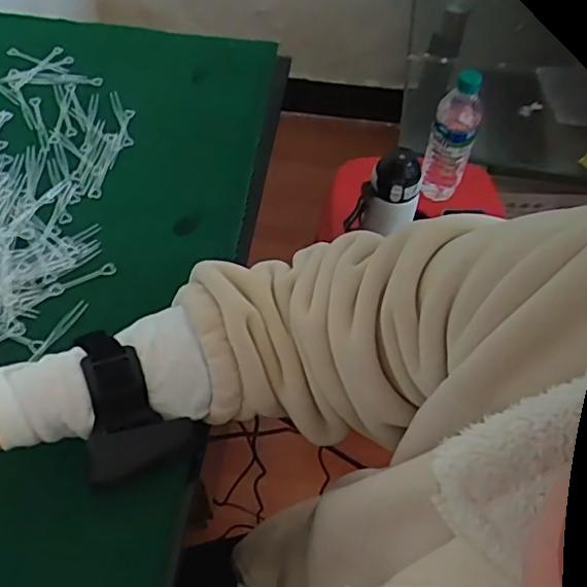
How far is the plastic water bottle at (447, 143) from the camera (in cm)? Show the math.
Edges: (472, 69), (431, 200)
Physical size ≈ 21.3 cm
Size in pixels = √((472 − 431)² + (200 − 69)²) = 137 px
Focal length ≈ 600 px
Distance from the camera = focal length × physical size ÷ size in pixels = 600 × 21.3 ÷ 137 = 93.3 cm
